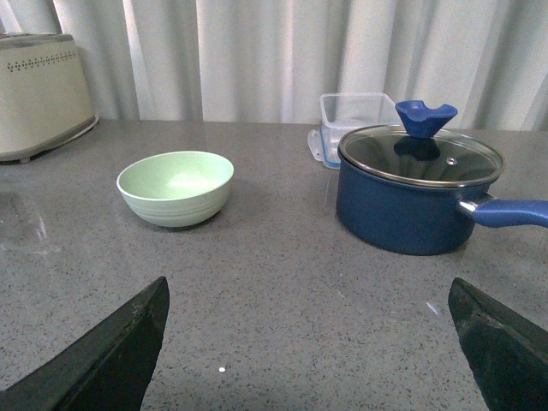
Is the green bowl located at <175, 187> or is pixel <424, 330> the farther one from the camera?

The green bowl located at <175, 187>

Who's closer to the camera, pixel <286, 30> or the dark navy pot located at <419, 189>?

The dark navy pot located at <419, 189>

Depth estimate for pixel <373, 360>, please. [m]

Roughly 0.252 m

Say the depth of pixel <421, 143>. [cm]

Roughly 36.7 cm

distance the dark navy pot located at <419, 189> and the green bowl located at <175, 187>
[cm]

Roughly 29.9 cm

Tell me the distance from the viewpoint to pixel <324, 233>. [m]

Roughly 0.396 m

